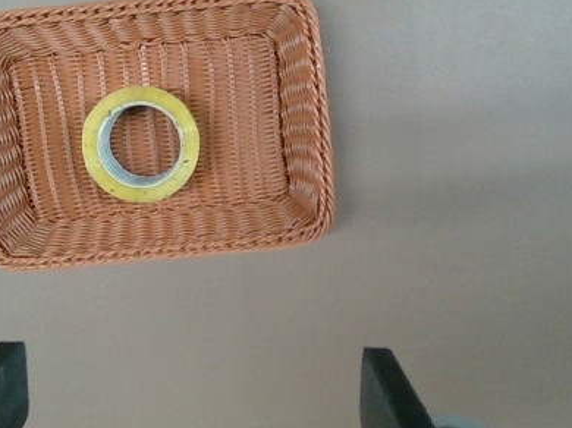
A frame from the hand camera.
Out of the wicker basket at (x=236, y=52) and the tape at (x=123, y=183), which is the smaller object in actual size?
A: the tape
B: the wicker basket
A
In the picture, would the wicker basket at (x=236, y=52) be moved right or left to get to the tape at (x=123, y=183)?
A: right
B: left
B
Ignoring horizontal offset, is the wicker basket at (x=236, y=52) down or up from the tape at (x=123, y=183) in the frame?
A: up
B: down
A
